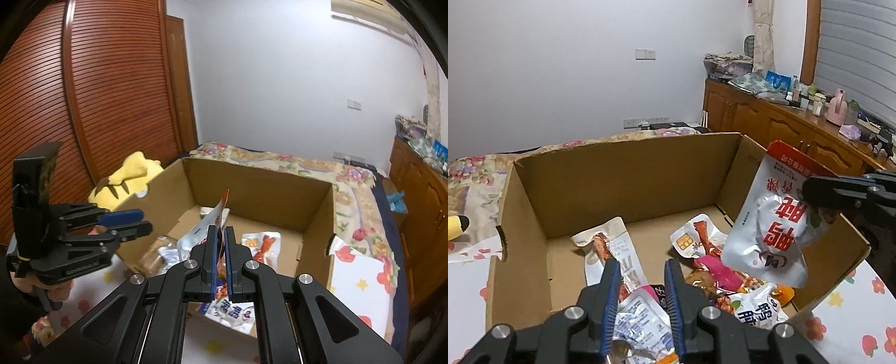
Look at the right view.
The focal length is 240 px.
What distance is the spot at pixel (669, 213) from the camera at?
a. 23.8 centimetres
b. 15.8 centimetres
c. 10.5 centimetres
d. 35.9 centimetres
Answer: d.
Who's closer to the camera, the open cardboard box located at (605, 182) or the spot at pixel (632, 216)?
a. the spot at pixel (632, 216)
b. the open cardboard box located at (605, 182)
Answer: b.
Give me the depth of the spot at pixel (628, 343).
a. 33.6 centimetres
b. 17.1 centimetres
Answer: b.
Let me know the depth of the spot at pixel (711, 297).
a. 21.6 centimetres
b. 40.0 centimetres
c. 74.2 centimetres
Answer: a.
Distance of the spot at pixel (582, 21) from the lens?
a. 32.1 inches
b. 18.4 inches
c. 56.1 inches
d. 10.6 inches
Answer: c.
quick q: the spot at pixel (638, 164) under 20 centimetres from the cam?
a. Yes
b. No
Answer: b.
